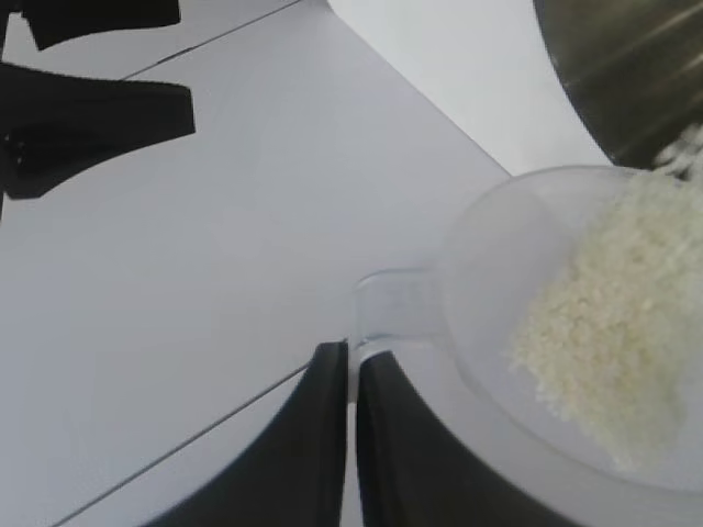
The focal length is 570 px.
Input: Estimate the camera's range to point <517, 62>. (Unit: cm)
Output: 41.3 cm
Input: Give me the depth of point <45, 416>. (Unit: cm)
Output: 40.3 cm
Input: What distance is point <461, 184> from the camera at (cm)?
Output: 52.6 cm
Input: Which has the larger distance to the camera, point <322, 396> or point <136, 261>?
Output: point <136, 261>
Input: Between point <426, 427> and point <45, 416>, what's the distance (cm)?
Output: 40.3 cm
Input: Point <136, 261> is how far from point <322, 396> (cm)?
Output: 43.1 cm
Input: Judging from the image, how far is point <461, 184> from point <517, 62> (cm)?
Output: 13.8 cm
